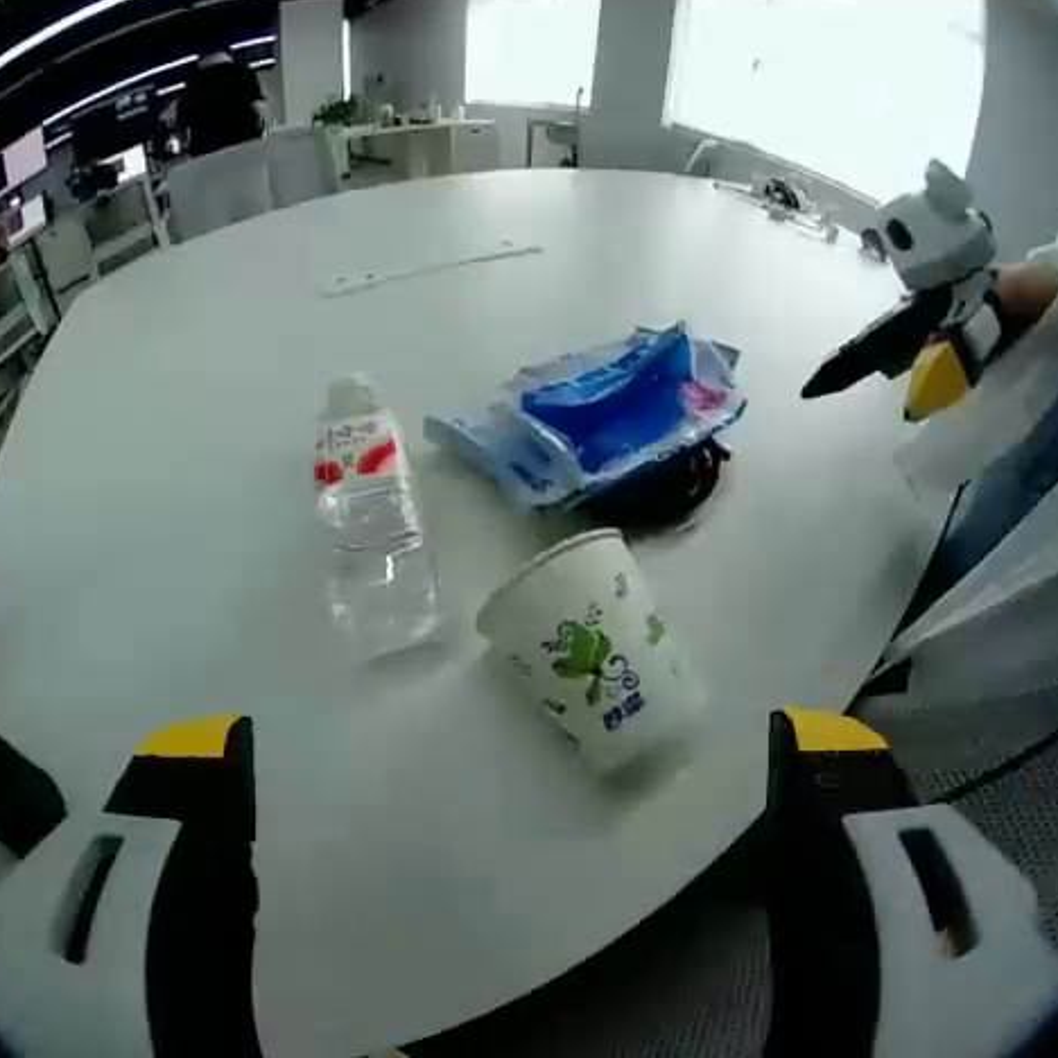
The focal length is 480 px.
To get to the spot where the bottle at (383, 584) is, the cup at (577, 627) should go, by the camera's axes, 8.2 cm to the left, 0.9 cm up and 4.0 cm forward.
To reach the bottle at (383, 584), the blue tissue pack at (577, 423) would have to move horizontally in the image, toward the left.
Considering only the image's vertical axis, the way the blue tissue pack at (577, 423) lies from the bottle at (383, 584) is up.
